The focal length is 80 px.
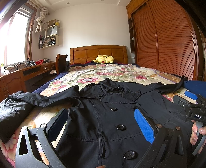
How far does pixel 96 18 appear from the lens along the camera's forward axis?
149.5 cm

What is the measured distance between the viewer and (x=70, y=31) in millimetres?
1550

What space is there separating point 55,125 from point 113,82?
484 millimetres

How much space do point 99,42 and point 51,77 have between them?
4.375 ft

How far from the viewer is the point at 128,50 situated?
1.859m

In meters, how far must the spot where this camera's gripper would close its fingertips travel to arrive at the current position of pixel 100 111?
0.151

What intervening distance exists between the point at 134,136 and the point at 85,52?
1850 millimetres

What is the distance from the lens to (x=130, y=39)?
174.5 cm

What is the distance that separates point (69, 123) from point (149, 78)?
76.4 centimetres

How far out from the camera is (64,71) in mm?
1320

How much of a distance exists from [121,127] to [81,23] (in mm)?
2224

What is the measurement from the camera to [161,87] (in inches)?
14.15

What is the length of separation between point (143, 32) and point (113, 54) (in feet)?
2.886

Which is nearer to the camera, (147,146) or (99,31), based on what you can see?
(147,146)

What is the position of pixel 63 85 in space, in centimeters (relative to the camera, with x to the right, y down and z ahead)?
(-31.8, -1.4, 62.0)

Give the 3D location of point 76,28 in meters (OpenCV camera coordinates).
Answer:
(-0.613, -1.467, 1.538)

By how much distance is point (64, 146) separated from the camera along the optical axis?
119 mm

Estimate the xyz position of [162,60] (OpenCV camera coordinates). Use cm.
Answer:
(86.7, -37.8, 83.8)

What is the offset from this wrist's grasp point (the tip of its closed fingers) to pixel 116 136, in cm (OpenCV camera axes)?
(3.6, 8.2, 2.9)

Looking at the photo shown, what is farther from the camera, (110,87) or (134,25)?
(134,25)

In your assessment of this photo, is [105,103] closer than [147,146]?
No

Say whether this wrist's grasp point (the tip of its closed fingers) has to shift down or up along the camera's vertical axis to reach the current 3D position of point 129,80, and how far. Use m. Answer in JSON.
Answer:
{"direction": "up", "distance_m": 0.088}

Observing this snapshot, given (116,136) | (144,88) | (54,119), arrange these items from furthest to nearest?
(144,88)
(116,136)
(54,119)

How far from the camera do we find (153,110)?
0.234 m

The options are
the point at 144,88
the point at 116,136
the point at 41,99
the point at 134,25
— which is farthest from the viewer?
the point at 134,25

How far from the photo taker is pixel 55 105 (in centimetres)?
29.1

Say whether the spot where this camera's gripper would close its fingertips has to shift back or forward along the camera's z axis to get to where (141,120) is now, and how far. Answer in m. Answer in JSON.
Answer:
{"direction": "back", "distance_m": 0.048}
